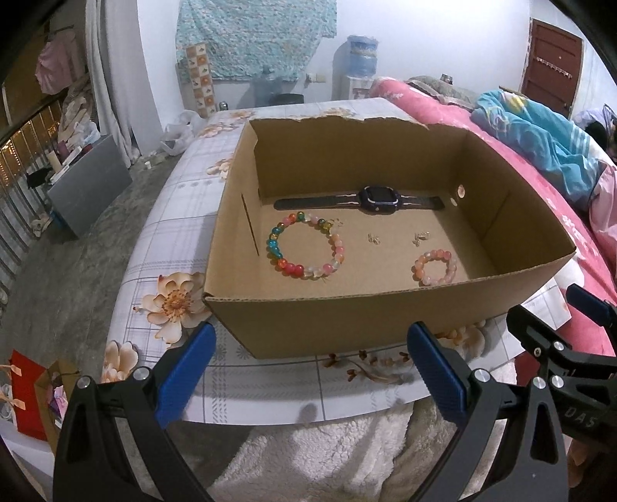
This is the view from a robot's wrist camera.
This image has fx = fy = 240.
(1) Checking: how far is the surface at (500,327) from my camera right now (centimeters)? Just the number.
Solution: 19.0
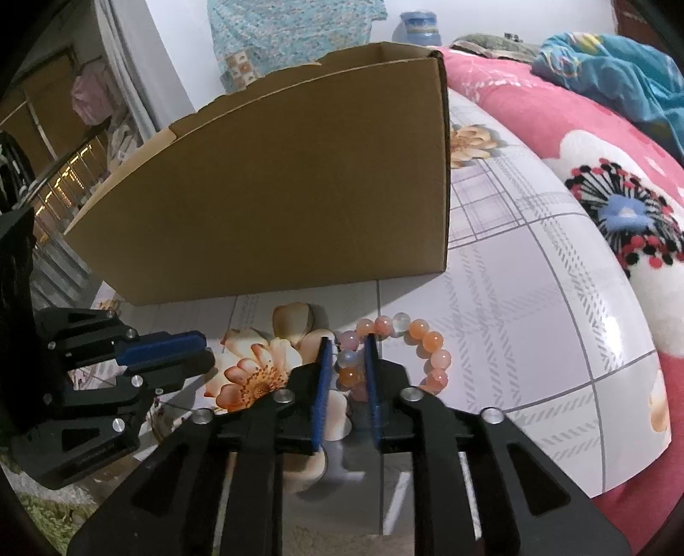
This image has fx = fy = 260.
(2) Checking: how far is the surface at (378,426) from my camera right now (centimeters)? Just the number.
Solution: 6.7
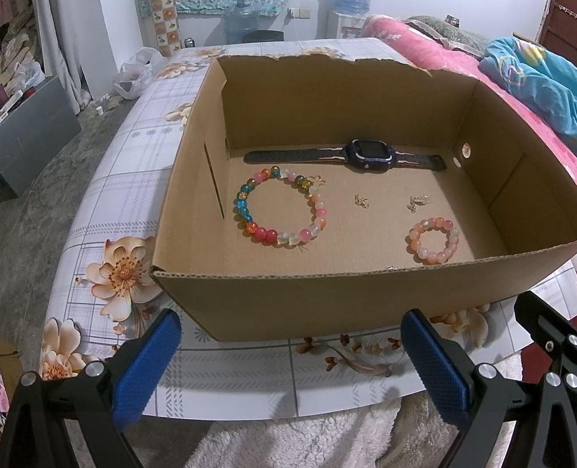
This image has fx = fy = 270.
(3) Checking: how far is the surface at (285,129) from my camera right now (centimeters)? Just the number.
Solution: 27.9
